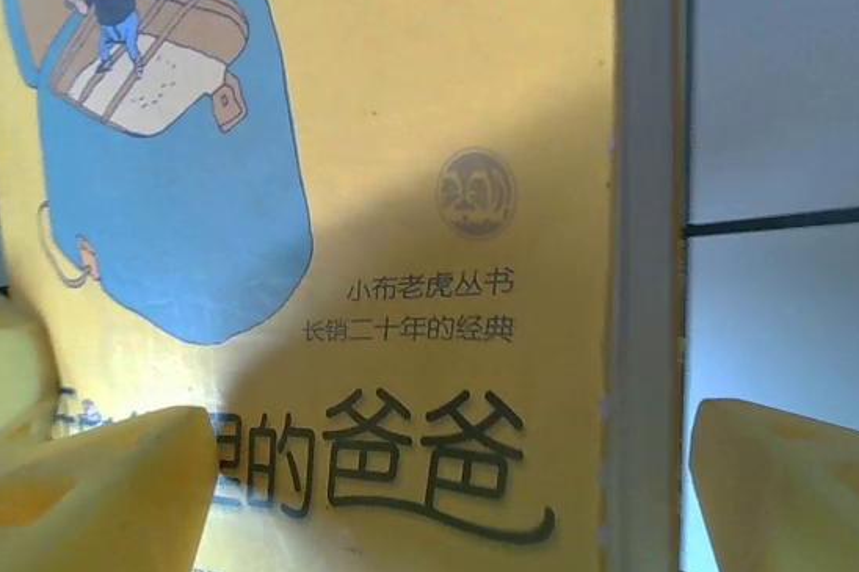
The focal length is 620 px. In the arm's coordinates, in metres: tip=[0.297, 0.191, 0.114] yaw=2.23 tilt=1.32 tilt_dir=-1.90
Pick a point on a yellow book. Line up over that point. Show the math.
Yellow book: at (301, 68)
Where the gripper would land: (452, 435)
Offset right in the image ≈ 0.025 m (measured in the arm's xy plane; from this camera angle, the point appears left of the landing spot)
Offset up in the image ≈ 0.042 m
Image right, in the arm's axes = (cos(yaw), sin(yaw)) = (cos(2.23), sin(2.23)) = (-0.612, 0.790)
Image up, in the arm's axes = (-sin(yaw), cos(yaw)) = (-0.790, -0.612)
Move = offset right * image right + offset up * image up = 0.025 * (-0.612, 0.790) + 0.042 * (-0.790, -0.612) = (-0.048, -0.006) m
Goal = tip + move = (0.297, 0.191) + (-0.048, -0.006) = (0.249, 0.185) m
Distance to move = sqrt((-0.048)^2 + (-0.006)^2) = 0.048 m
Lined up to begin with (within 0.02 m)? 0.048 >= 0.02, so no
